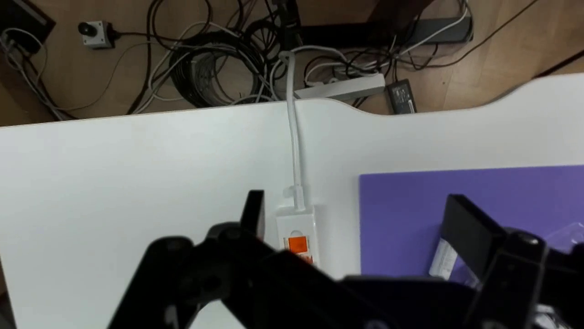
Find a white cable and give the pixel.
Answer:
(294,151)

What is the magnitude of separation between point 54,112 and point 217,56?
68.0 centimetres

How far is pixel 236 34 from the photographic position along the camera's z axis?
1136 mm

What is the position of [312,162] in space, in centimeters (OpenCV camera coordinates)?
(2.5, -0.4, 42.8)

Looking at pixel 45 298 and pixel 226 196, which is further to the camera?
pixel 45 298

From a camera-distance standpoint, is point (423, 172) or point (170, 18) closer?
point (423, 172)

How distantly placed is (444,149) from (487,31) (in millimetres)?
914

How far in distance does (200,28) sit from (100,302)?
0.964 m

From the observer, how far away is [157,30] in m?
1.181

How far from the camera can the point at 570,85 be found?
398 millimetres

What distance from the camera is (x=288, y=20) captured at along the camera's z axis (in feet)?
3.565

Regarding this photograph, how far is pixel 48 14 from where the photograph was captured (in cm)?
121.8

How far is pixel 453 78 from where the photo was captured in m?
1.127

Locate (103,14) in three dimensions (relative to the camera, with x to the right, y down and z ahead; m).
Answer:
(-0.678, -0.539, 1.198)

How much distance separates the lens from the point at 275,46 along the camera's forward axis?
114.0 centimetres

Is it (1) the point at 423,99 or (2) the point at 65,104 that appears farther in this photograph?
(2) the point at 65,104

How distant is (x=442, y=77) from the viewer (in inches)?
44.43

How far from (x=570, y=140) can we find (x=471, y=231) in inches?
15.07
